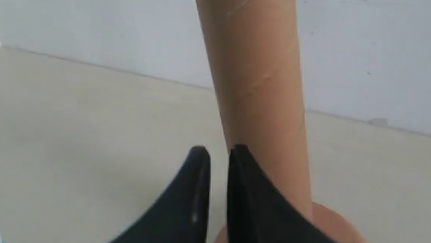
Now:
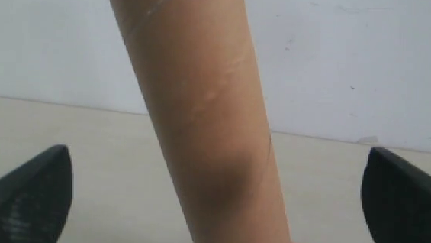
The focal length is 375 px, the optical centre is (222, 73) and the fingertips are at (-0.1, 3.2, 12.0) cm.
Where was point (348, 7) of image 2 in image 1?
[368, 0]
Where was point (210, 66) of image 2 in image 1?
[268, 52]
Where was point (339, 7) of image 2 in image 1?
out of view
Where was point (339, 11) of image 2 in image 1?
[361, 4]
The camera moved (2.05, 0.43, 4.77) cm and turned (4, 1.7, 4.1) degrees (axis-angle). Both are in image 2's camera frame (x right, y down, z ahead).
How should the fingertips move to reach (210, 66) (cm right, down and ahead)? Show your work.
In image 1: (268, 52)
Lens distortion: small
Without the rotation = (268, 52) rotated by (-4, -1.7, -4.1) degrees = (256, 75)
Shift in x = 256 - 210 = 46 px
Pixels from centre = 256 - 222 = 34 px
Depth = (focal length * move right - pixels from centre * move ahead) / shift = (375 * 2.05 - 34 * 4.77) / 46 = (768.75 - 162.18) / 46 = 606.57 / 46 = 13.2 cm
Right of the camera = (x - centre x) * depth / focal length = (210 - 222) * 13.2 / 375 = -0.4 cm
Down from the camera = (y - centre y) * depth / focal length = (66 - 73) * 13.2 / 375 = -0.2 cm
Offset = (right, down, depth) - fingertips = (-0.4, -0.2, 13.2) - (-0.1, 3.2, 12.0) = (-0.3, -3.4, 1.2) cm
Between the fingers? no
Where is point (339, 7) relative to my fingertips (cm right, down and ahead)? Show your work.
In image 1: out of view, so can't triangulate
Depth ~ 34.8 cm
Right of the camera = (x - centre x) * depth / focal length = (339 - 222) * 34.8 / 375 = 10.9 cm
Down from the camera = (y - centre y) * depth / focal length = (7 - 73) * 34.8 / 375 = -6.1 cm
Offset = (right, down, depth) - fingertips = (10.9, -6.1, 34.8) - (-0.1, 3.2, 12.0) = (11.0, -9.3, 22.8) cm
Between the fingers? no
